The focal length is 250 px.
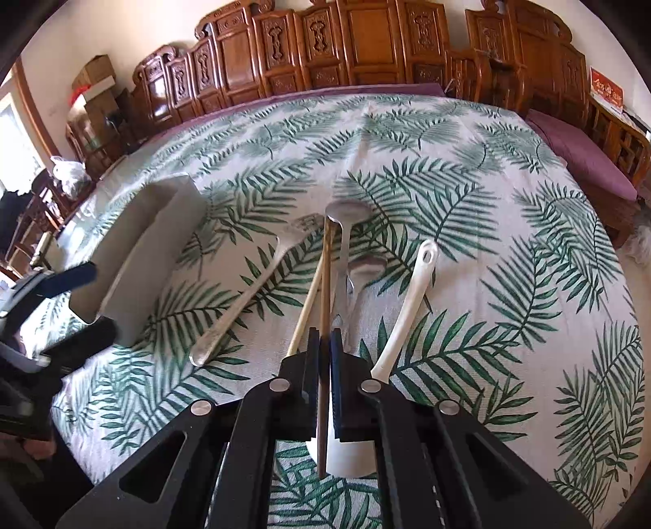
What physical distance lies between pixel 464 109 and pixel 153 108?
6.217ft

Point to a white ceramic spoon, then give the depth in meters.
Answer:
(407, 309), 0.164 meters

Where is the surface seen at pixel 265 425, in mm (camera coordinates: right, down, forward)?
(-17, 43, 60)

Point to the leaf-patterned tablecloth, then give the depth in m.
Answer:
(509, 252), 0.175 m

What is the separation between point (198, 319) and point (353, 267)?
138mm

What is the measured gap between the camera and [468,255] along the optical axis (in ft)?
0.597

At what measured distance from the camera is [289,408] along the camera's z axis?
0.072 metres

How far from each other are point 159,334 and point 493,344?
27.4 centimetres

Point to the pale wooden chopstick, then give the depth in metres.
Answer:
(304, 313), 0.180 metres

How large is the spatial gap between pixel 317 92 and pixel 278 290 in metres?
1.072

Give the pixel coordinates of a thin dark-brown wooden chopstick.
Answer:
(326,285)

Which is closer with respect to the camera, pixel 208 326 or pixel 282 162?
pixel 208 326

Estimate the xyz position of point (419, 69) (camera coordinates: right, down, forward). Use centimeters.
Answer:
(41.8, -89.9, 76.3)

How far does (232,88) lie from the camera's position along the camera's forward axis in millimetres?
1026

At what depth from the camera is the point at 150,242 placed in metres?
0.201

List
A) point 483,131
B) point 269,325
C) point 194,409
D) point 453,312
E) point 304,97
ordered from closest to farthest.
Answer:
point 194,409 → point 453,312 → point 269,325 → point 483,131 → point 304,97

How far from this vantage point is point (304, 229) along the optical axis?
23.1 centimetres

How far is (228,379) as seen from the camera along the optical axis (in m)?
0.159

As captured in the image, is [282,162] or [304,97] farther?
[304,97]

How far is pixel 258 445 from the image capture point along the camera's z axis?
0.053 meters

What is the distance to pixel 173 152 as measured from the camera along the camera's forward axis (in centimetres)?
49.4
